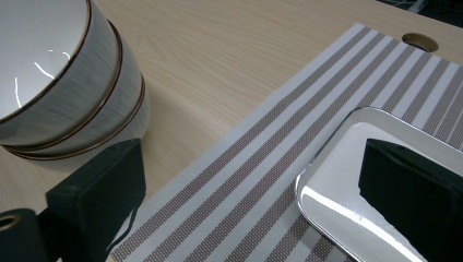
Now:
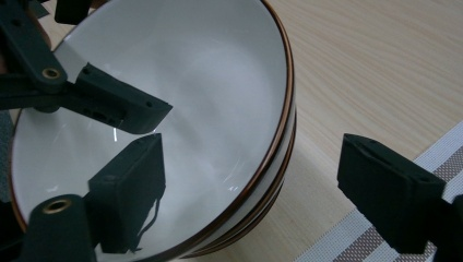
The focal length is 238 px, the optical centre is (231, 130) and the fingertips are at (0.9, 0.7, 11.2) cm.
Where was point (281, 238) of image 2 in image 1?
[166, 165]
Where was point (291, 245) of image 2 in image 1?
[173, 168]
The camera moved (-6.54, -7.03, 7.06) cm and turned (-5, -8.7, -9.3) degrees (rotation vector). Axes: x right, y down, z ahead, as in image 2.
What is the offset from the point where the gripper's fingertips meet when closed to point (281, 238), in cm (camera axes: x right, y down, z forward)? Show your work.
In image 1: (166, 165)
Lens distortion: small
Without the rotation = (166, 165) rotated by (5, 8.7, 9.3) degrees = (201, 136)
Shift in y = 136 - 238 = -102 px
Pixels from centre = 136 - 130 = 6 px
Depth = (focal length · move down - pixels from centre · move ahead) / shift = (238 · (-7.03) - 6 · 7.06) / (-102) = (-1673.14 - 42.36) / (-102) = -1715.5 / (-102) = 16.8 cm
Right of the camera = (x - centre x) · depth / focal length = (281 - 231) · 16.8 / 238 = 3.5 cm
Down from the camera = (y - centre y) · depth / focal length = (238 - 130) · 16.8 / 238 = 7.6 cm
Offset = (right, down, depth) - fingertips = (3.5, 7.6, 16.8) - (0.9, 0.7, 11.2) = (2.6, 6.9, 5.6) cm
Between the fingers? no
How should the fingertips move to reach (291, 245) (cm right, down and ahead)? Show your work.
In image 1: (173, 168)
Lens distortion: small
Without the rotation = (173, 168) rotated by (5, 8.7, 9.3) degrees = (207, 140)
Shift in y = 140 - 245 = -105 px
Pixels from centre = 140 - 130 = 10 px
Depth = (focal length · move down - pixels from centre · move ahead) / shift = (238 · (-7.03) - 10 · 7.06) / (-105) = (-1673.14 - 70.6) / (-105) = -1743.74 / (-105) = 16.6 cm
Right of the camera = (x - centre x) · depth / focal length = (291 - 231) · 16.6 / 238 = 4.2 cm
Down from the camera = (y - centre y) · depth / focal length = (245 - 130) · 16.6 / 238 = 8.0 cm
Offset = (right, down, depth) - fingertips = (4.2, 8.0, 16.6) - (0.9, 0.7, 11.2) = (3.3, 7.3, 5.4) cm
Between the fingers? no
